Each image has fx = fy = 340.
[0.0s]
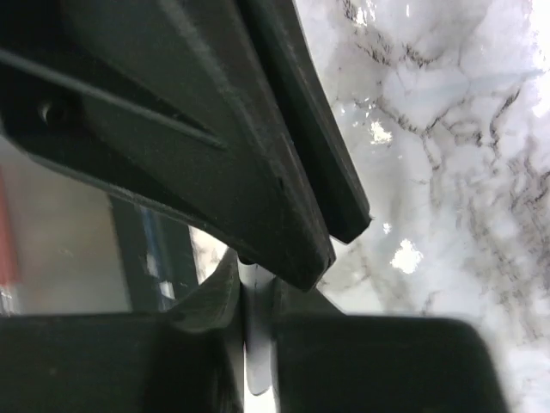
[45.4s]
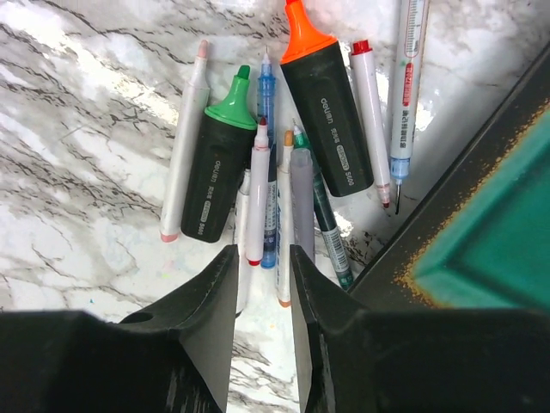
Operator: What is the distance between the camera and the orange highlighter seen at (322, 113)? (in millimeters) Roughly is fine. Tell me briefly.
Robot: Its depth is about 158 millimetres.
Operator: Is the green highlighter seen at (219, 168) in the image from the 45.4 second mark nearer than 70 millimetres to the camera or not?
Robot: no
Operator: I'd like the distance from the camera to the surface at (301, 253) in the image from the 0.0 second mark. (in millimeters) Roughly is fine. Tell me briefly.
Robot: About 73 millimetres.
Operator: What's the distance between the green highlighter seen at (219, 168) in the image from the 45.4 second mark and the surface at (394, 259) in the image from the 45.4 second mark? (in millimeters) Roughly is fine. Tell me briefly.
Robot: I get 106 millimetres.
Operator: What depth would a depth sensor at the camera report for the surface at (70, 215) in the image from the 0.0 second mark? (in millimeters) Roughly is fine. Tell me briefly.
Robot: 428 millimetres or so.
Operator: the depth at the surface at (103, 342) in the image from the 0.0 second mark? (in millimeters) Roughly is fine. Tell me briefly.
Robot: Estimated at 33 millimetres.
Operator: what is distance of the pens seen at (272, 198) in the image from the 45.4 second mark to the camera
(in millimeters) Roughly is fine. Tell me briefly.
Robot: 186 millimetres from the camera.
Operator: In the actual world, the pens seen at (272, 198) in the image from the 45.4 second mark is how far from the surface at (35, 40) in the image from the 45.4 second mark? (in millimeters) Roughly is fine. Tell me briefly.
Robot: My estimate is 141 millimetres.
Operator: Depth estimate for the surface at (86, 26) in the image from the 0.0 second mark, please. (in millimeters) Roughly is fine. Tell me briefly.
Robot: I'd estimate 67 millimetres.
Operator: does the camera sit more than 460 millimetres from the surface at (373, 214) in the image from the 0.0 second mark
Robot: no
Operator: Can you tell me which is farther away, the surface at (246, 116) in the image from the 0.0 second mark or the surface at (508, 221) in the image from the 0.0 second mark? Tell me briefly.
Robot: My answer is the surface at (508, 221) in the image from the 0.0 second mark.
